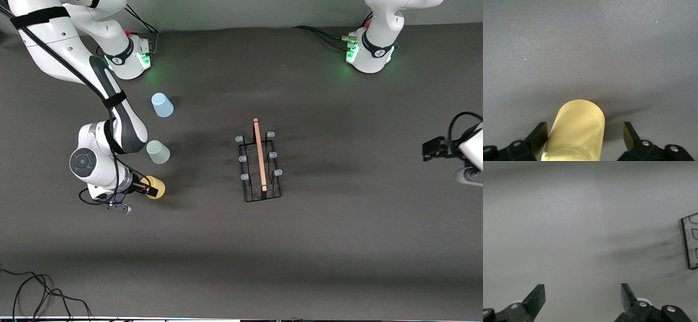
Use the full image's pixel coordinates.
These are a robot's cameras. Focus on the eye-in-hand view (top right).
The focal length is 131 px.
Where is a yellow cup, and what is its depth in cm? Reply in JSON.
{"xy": [575, 132], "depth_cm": 12.1}
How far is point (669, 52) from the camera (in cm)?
17.3
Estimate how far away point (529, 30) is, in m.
0.17
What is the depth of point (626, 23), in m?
0.17
